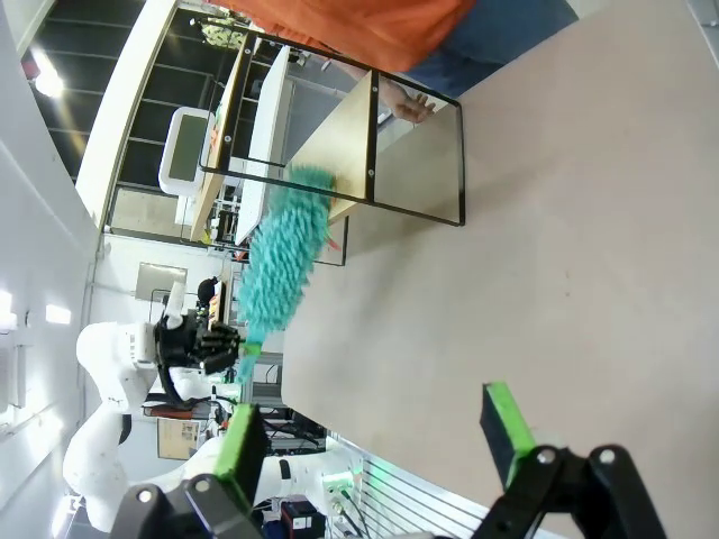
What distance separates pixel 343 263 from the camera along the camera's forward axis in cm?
90.9

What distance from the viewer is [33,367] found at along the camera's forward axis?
2.80m

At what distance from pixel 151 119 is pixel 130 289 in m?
2.38

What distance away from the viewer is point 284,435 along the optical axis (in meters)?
2.60

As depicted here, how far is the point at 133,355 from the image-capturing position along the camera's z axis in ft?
2.00

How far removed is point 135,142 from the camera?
4785 mm

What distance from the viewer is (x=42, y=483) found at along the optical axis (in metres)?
2.71

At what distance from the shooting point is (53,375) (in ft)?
10.99

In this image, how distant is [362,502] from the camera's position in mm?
948

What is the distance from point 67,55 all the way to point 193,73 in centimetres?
195.0

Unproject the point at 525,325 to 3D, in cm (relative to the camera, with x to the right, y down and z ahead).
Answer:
(19.1, 5.5, 44.1)

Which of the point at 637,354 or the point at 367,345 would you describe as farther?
the point at 367,345

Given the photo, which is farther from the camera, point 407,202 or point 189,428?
point 189,428

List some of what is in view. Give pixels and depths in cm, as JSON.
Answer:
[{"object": "shelf", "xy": [360, 140], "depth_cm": 52.0}]

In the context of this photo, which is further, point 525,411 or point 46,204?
point 46,204

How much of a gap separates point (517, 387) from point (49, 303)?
4337 millimetres

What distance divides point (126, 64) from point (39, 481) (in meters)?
5.22

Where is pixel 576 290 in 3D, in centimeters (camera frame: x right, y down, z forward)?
(22.6, 1.3, 38.1)
